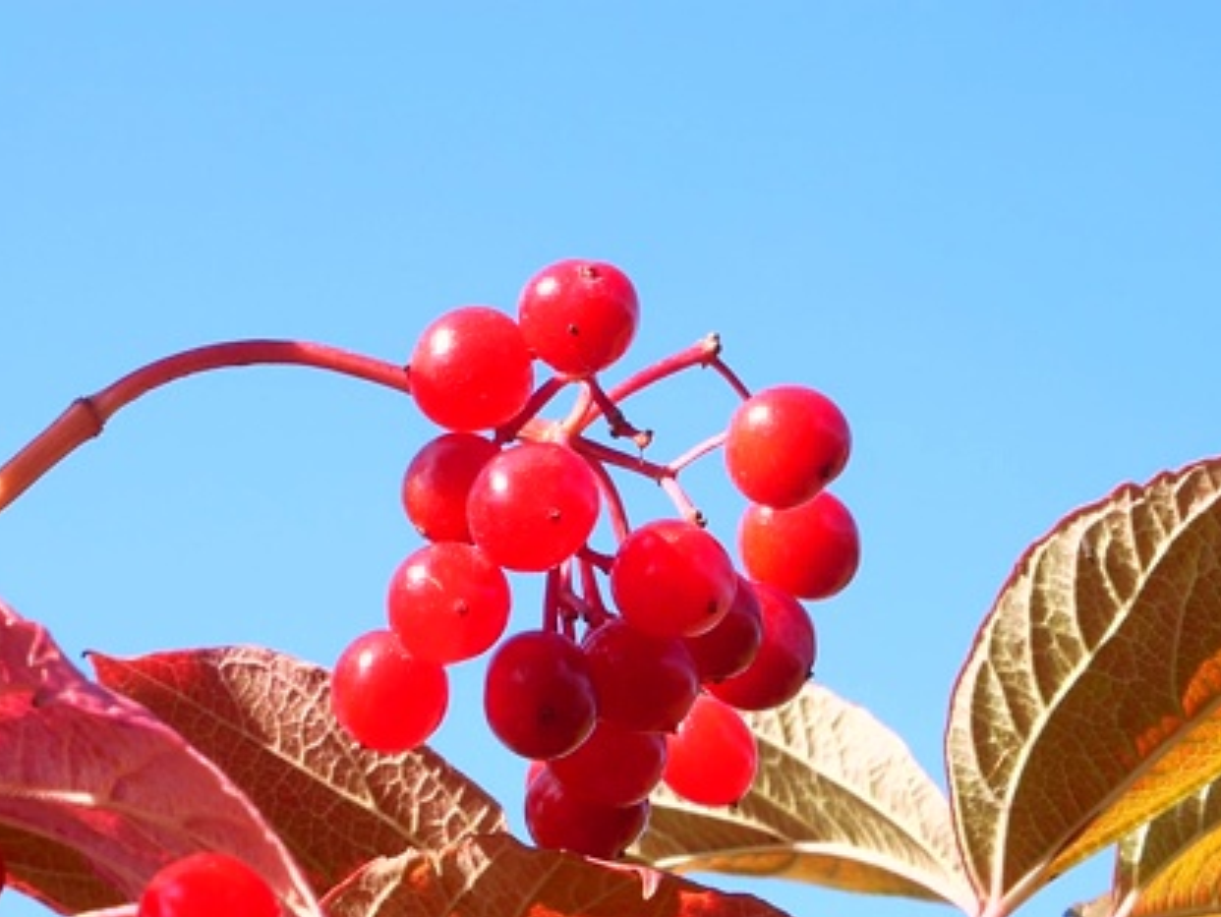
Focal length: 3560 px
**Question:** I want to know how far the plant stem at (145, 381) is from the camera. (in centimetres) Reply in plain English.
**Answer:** The distance between the camera and the plant stem at (145, 381) comes out to 27.3 centimeters.

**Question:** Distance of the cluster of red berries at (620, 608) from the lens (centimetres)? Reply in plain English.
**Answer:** The cluster of red berries at (620, 608) lies at roughly 27.3 centimeters from the camera.

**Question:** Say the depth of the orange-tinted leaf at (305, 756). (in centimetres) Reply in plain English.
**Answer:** Relative to the camera, the orange-tinted leaf at (305, 756) sits at a depth of 28.7 centimeters.

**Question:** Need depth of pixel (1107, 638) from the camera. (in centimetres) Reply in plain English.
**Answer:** Seen from the camera, pixel (1107, 638) lies at a depth of 30.4 centimeters.

